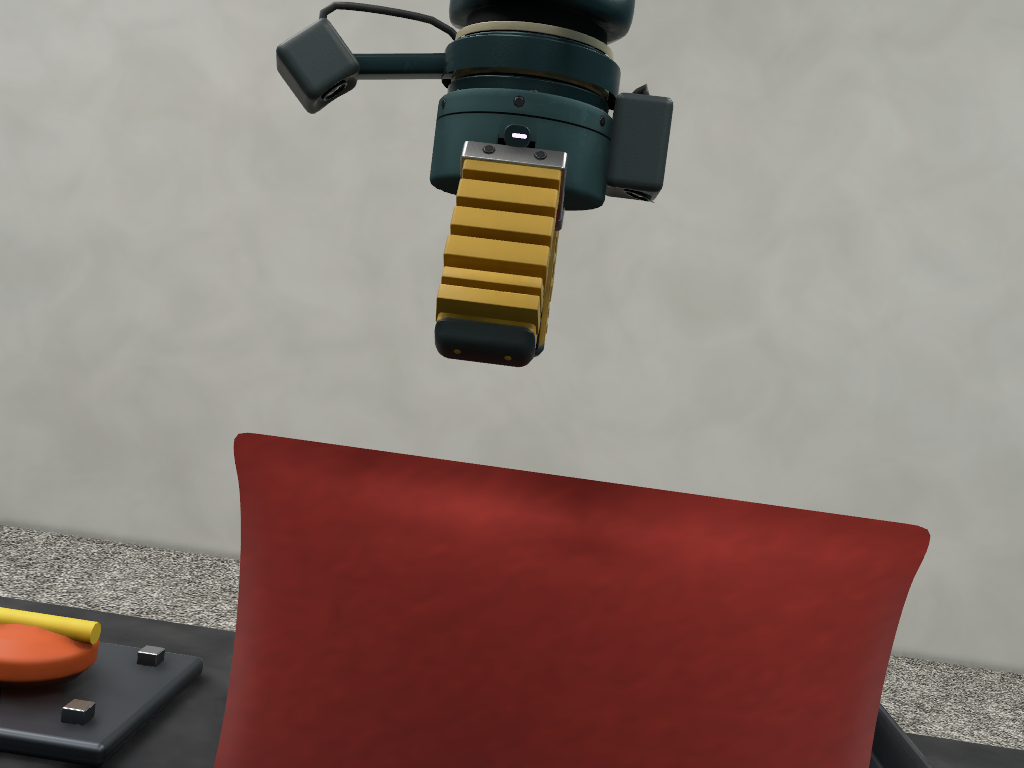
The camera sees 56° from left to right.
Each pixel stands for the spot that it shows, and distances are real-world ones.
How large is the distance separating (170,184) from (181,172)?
65 millimetres

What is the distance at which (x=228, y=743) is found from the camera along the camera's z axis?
1.307 ft

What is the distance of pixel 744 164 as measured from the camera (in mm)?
3696

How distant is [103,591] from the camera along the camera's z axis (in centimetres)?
330.5

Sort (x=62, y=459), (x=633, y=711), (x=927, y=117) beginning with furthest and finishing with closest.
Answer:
(x=62, y=459) > (x=927, y=117) > (x=633, y=711)

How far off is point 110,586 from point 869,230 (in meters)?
3.056

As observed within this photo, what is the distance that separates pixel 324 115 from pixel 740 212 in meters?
1.656

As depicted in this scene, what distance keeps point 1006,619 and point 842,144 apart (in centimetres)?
192.8

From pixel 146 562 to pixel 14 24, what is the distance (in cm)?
219.1

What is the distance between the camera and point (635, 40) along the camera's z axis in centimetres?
369.6

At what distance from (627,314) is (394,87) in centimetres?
126.3

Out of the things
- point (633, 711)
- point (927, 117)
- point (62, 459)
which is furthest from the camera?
point (62, 459)

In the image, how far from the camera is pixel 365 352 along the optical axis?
12.558ft

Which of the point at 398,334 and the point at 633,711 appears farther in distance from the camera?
the point at 398,334

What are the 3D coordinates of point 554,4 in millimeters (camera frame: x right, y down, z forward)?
(15, -137, 350)

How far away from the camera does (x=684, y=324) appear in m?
3.743

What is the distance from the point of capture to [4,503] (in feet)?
12.978

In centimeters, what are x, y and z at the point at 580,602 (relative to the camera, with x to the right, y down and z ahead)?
(2.6, 8.4, 37.5)

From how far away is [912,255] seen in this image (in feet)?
12.057

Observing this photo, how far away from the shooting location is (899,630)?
12.322 feet

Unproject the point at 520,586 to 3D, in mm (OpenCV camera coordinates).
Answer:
(3, 79, 376)

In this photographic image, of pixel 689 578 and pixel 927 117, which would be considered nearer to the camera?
pixel 689 578

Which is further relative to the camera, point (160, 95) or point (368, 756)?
point (160, 95)
